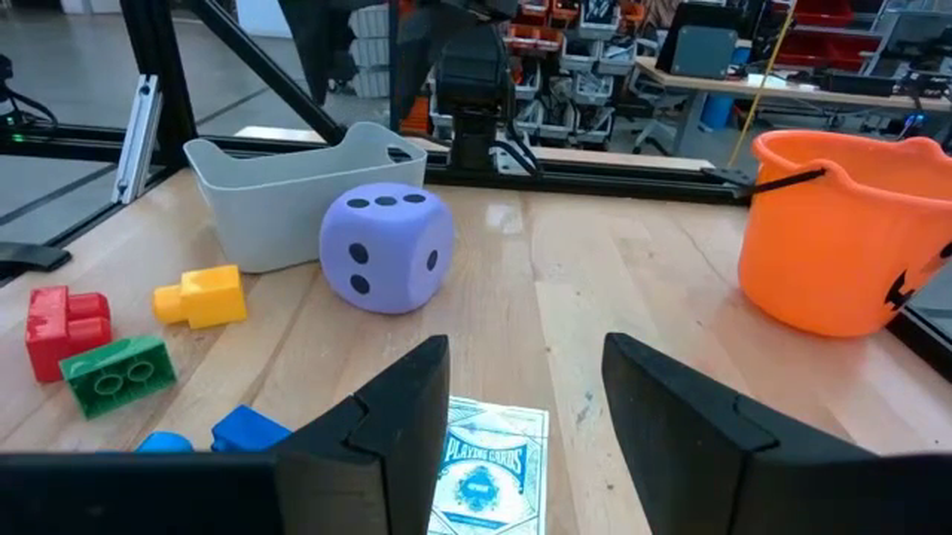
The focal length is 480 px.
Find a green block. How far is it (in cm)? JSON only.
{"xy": [113, 373], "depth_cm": 27.2}
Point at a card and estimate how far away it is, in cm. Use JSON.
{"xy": [494, 461], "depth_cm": 24.8}
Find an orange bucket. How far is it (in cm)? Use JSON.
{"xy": [848, 238], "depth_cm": 33.0}
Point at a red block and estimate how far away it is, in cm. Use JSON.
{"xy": [67, 320], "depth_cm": 30.1}
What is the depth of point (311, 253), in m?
0.424
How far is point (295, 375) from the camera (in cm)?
31.4
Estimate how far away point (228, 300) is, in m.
0.343
